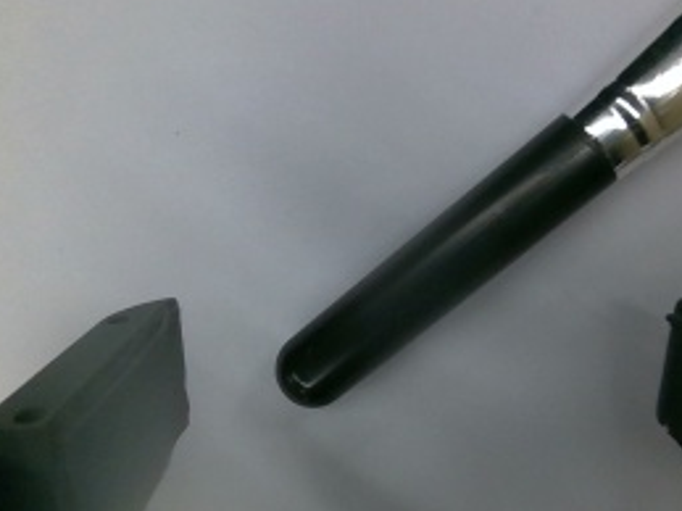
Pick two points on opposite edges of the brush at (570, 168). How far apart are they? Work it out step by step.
Real span ≈ 1.5 cm
Edges: (543, 132), (591, 195)
Span in pixels = √((591 − 543)² + (195 − 132)²) = 79 px
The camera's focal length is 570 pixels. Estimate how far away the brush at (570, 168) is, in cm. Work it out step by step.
Depth = focal length × real span ÷ span in pixels = 570 × 1.5 ÷ 79 = 10.8 cm
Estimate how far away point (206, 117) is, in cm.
13.4
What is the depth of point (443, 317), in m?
0.118
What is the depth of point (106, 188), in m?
0.141
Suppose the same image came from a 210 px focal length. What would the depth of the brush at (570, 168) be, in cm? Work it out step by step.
Depth = focal length × real span ÷ span in pixels = 210 × 1.5 ÷ 79 = 4.0 cm
